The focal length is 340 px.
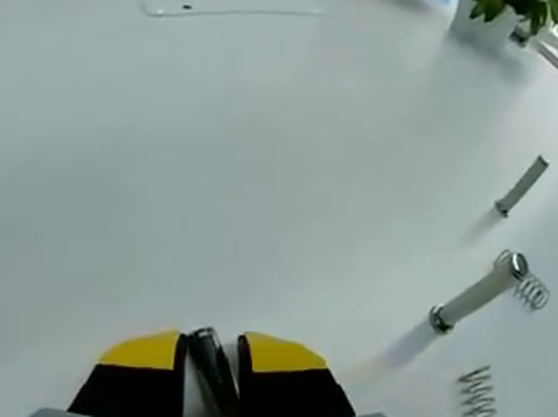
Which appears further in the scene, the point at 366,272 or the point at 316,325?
the point at 366,272

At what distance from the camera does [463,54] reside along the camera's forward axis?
50.5 centimetres

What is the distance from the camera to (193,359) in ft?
0.394

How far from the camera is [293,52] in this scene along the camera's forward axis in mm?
300

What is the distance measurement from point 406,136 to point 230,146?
0.486 feet

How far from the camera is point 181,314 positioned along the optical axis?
131 millimetres

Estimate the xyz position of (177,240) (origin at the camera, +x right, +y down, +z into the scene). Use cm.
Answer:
(-4.6, 1.5, 15.1)

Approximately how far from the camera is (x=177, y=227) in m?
0.155

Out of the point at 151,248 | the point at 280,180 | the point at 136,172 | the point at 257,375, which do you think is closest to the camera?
the point at 257,375

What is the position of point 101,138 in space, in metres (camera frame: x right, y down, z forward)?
(-0.101, -0.040, 0.174)

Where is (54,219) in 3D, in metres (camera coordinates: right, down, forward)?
(-0.105, 0.007, 0.136)

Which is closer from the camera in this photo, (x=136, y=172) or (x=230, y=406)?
(x=230, y=406)

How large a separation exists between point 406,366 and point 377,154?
143mm

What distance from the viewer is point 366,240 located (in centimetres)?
18.2

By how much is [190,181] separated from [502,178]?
0.275m

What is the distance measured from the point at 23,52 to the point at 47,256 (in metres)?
0.206

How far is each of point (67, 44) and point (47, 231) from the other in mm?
194

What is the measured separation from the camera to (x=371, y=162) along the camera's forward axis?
8.83 inches

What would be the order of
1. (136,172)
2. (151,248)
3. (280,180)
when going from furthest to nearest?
(280,180)
(136,172)
(151,248)

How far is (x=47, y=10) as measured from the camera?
0.262 m

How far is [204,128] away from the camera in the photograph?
201 mm

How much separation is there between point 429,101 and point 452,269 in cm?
20.1

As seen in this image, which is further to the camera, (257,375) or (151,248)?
(151,248)
